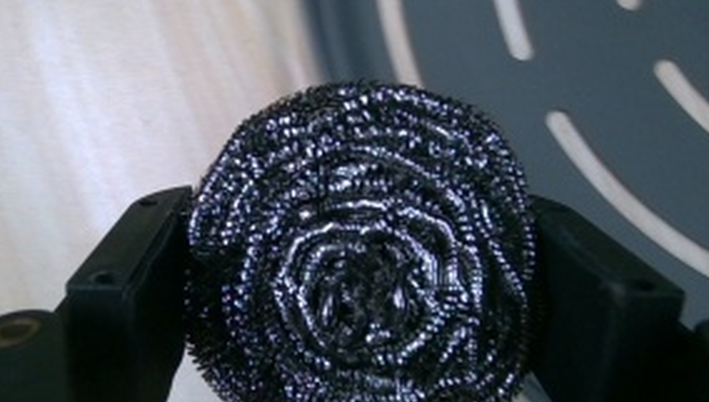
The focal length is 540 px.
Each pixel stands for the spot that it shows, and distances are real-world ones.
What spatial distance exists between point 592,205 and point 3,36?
0.742ft

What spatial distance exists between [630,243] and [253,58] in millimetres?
147

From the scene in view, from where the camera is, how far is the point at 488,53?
197mm

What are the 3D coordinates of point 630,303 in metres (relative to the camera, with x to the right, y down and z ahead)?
(0.033, 0.012, 0.070)

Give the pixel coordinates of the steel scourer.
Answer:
[360, 265]

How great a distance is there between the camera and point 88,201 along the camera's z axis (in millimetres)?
193

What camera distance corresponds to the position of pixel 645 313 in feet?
0.229

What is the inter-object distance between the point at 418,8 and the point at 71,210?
148 mm

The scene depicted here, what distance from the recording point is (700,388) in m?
0.066

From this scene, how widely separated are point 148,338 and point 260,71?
0.143 meters

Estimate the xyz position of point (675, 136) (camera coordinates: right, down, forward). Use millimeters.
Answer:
(109, -23, 198)

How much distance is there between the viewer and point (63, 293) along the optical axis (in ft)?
0.633

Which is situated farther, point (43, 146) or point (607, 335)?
point (43, 146)

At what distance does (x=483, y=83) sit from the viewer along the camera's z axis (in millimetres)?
197

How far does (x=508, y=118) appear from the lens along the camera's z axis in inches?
7.76

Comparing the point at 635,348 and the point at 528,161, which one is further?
the point at 528,161

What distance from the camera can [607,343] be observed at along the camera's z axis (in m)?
0.072
